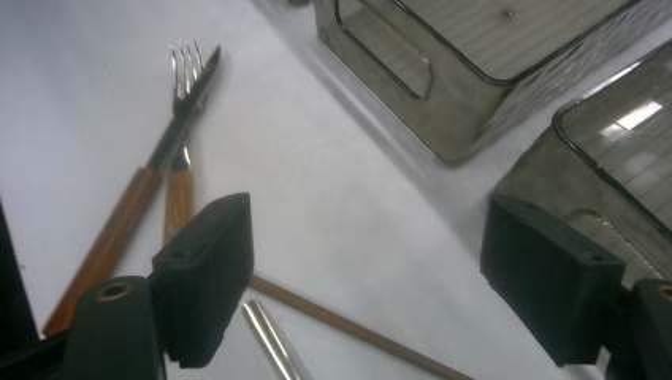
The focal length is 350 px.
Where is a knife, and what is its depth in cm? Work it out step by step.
Position in the image: (108, 249)
Edge pixels: (127, 188), (149, 200)
Apparent span = sqrt((149 - 127)^2 + (200 - 188)^2) = 25 px
True span: about 1.4 cm
Depth = focal length * true span / apparent span = 350 * 1.4 / 25 = 19.6 cm
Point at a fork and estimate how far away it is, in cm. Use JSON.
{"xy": [186, 59], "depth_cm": 25.7}
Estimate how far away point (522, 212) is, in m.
0.08
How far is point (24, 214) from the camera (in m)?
0.21
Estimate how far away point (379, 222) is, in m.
0.20
